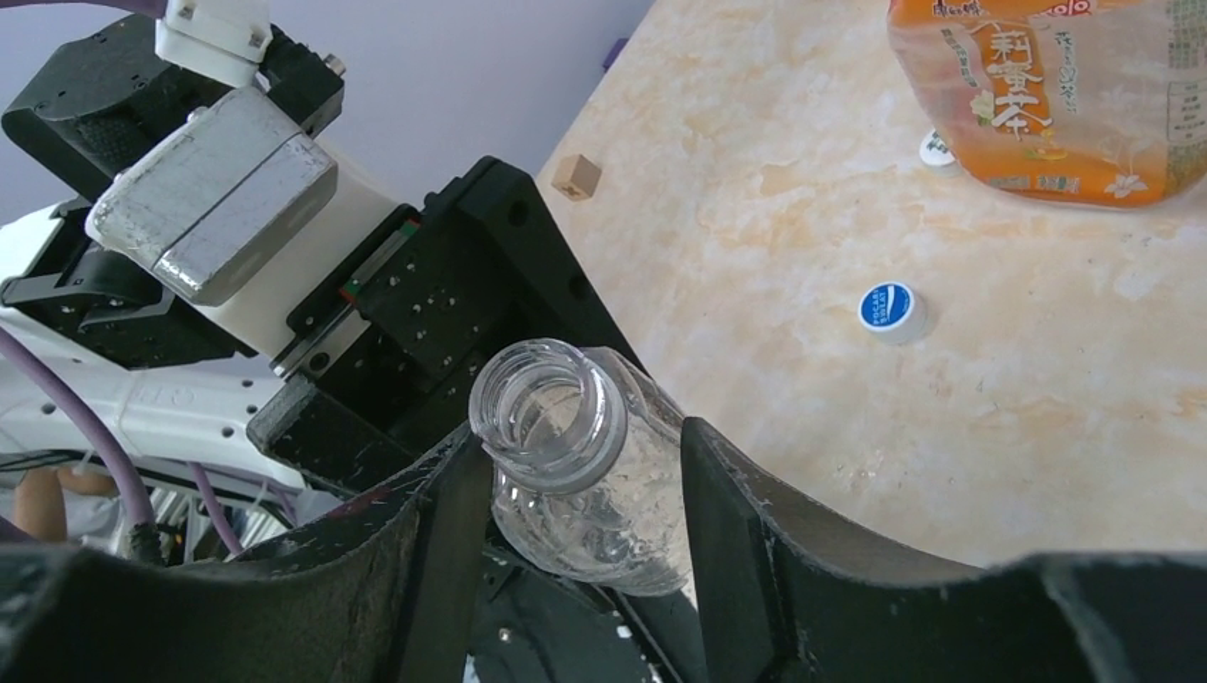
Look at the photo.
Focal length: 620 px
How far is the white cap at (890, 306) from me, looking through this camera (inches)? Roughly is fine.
12 in
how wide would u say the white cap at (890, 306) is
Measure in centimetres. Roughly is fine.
3 cm
